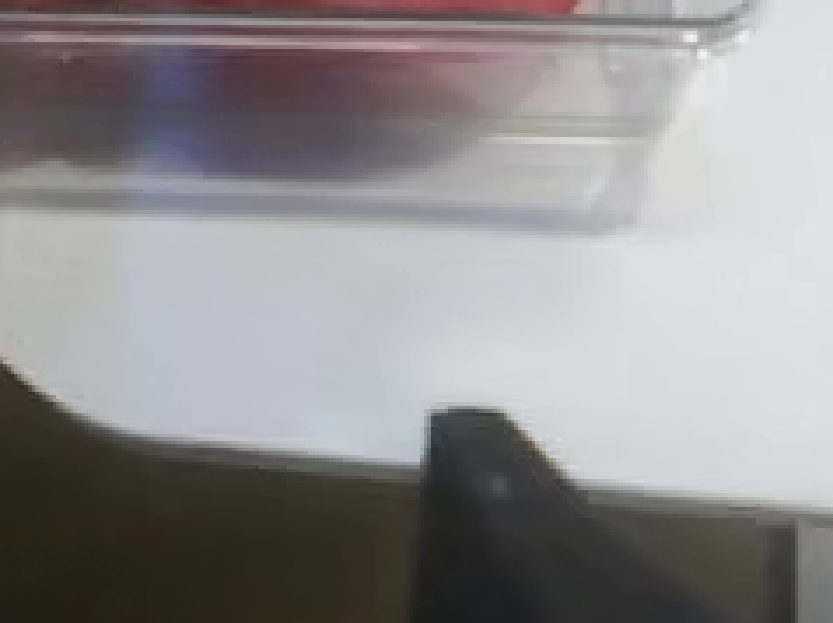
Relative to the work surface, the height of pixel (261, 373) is 0.0 inches.
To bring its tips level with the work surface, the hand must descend 6.5 inches.
